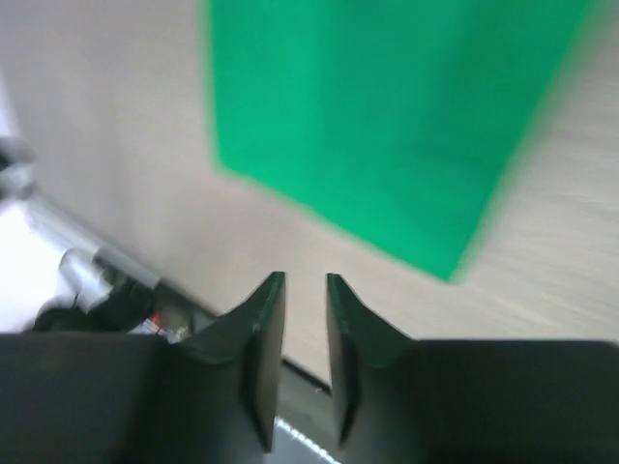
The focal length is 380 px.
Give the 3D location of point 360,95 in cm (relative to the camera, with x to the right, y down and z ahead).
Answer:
(3.0, -8.4, 23.3)

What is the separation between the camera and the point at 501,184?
217 mm

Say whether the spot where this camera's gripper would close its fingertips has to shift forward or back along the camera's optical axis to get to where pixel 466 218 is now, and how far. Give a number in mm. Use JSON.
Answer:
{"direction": "forward", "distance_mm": 87}

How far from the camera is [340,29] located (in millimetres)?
221

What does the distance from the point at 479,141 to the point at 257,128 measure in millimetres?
158

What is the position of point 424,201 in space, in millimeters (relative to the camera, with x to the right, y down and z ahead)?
(73, -19, 246)

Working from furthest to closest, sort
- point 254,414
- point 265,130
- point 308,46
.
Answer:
point 265,130 → point 308,46 → point 254,414

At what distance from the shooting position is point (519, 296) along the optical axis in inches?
9.60

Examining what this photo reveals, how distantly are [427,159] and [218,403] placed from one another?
20.8 centimetres

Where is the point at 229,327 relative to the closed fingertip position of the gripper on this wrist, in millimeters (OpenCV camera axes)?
(-16, 4, -64)

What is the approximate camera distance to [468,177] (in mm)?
223

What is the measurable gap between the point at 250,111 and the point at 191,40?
0.234ft

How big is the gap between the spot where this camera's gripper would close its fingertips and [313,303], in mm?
212

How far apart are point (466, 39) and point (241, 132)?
6.88 inches

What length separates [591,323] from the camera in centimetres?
22.7

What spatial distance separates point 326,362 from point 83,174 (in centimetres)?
37.7

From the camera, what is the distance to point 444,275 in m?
0.265

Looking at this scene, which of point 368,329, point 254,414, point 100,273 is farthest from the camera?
point 100,273

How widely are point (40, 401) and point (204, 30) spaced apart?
29.8cm

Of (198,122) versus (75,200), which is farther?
(75,200)

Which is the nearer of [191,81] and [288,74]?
[288,74]

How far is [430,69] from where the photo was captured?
205 millimetres

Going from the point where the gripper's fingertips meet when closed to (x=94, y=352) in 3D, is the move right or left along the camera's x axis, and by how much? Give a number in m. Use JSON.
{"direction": "left", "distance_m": 0.017}

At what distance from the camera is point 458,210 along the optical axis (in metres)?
0.236

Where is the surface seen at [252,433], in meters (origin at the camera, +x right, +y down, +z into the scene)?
(-0.011, 0.038, 0.071)

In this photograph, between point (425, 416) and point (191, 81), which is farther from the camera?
point (191, 81)

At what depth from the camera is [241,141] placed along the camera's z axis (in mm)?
304
